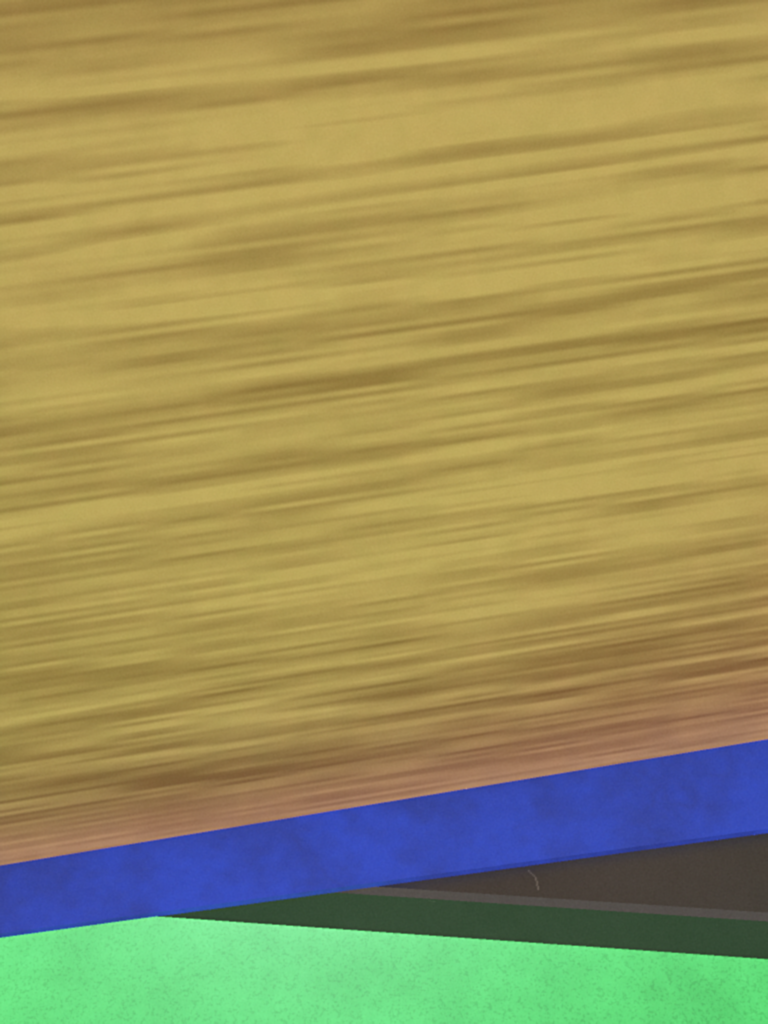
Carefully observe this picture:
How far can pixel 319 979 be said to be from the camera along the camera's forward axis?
1168 mm

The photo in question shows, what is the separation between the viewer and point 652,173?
33.5cm

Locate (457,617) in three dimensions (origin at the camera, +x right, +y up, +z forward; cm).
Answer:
(2.3, -3.3, 42.9)

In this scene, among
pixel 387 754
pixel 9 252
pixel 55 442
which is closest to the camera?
pixel 9 252

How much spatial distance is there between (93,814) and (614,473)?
211 mm

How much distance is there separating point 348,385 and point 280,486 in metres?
0.038

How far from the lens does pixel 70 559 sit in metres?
0.387

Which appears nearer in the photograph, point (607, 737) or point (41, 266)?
point (41, 266)

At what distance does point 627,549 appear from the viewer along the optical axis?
0.421 meters

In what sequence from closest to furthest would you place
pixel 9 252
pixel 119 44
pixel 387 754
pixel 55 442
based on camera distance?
pixel 119 44 < pixel 9 252 < pixel 55 442 < pixel 387 754

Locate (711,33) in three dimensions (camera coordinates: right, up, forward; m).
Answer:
(0.075, 0.109, 0.313)

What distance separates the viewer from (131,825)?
1.547 feet

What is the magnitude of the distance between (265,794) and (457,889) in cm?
7.3

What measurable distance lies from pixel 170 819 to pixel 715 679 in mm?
193

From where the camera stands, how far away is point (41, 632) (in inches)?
15.91

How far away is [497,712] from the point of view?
46.3 centimetres

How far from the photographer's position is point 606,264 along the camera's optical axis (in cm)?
35.0

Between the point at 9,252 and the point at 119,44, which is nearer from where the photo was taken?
the point at 119,44

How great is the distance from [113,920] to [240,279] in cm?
23.5

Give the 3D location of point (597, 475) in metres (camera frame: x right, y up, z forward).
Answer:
(0.062, 0.011, 0.398)

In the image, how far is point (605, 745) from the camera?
1.590 ft

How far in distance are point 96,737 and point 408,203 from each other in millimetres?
207
